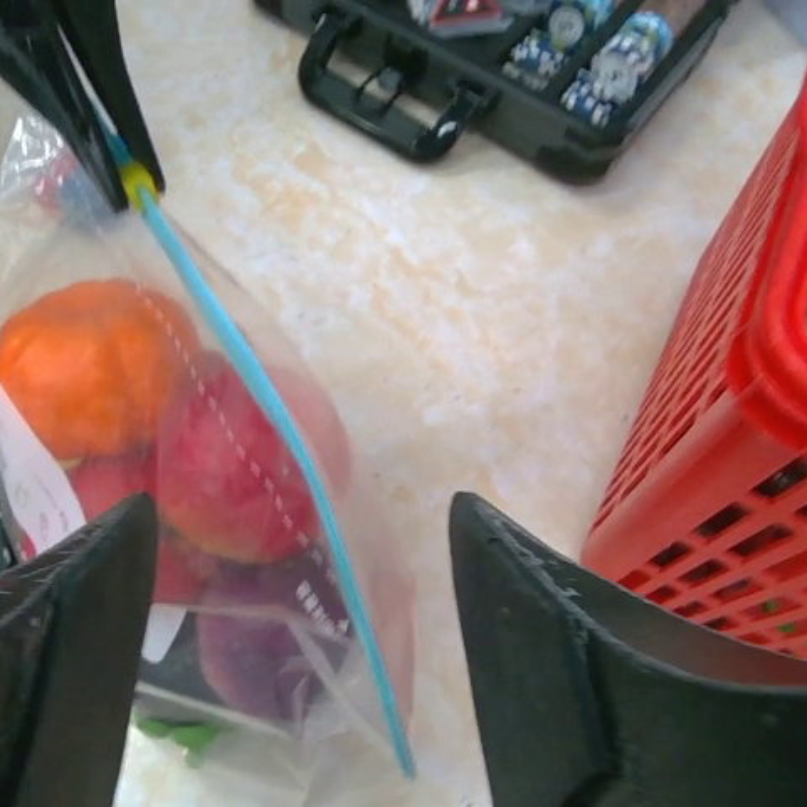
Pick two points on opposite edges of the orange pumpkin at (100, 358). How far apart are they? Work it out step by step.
True size ~ 6.3 cm
Edge pixels: (54, 293), (153, 433)
Apparent size = sqrt((153 - 54)**2 + (433 - 293)**2) = 171 px
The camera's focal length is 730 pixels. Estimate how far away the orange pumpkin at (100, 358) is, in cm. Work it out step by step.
Depth = focal length * true size / apparent size = 730 * 6.3 / 171 = 26.9 cm
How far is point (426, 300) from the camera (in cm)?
47.8
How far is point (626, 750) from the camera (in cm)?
6.7
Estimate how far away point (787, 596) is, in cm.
28.3
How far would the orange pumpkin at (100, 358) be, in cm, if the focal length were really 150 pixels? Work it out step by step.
Depth = focal length * true size / apparent size = 150 * 6.3 / 171 = 5.5 cm
